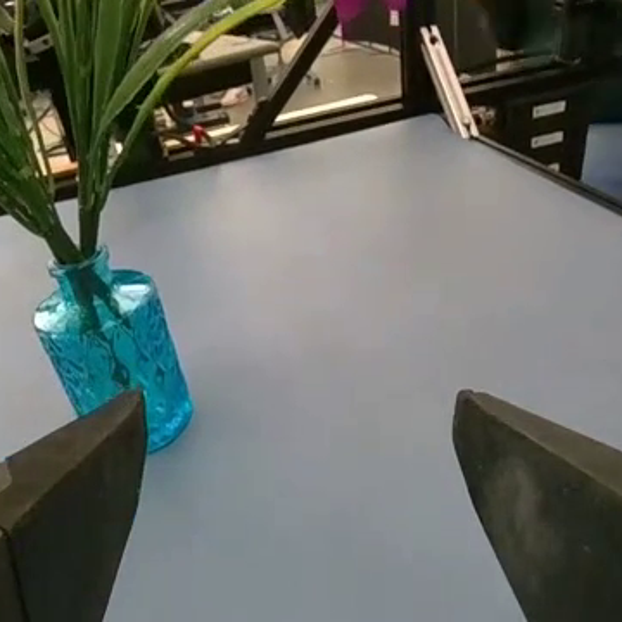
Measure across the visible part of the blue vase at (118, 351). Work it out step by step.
Physical size ≈ 6.0 cm
Opposite edges: (56, 372), (171, 335)
Apparent size = √((171 - 56)² + (372 - 335)²) = 121 px
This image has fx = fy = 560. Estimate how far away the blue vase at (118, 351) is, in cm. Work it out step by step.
Depth = focal length × physical size / apparent size = 560 × 6.0 / 121 = 27.8 cm
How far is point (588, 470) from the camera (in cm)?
7.2
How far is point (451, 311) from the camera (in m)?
0.361
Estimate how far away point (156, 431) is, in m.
0.298
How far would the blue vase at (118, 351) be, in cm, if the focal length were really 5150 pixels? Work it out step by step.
Depth = focal length × physical size / apparent size = 5150 × 6.0 / 121 = 255.4 cm
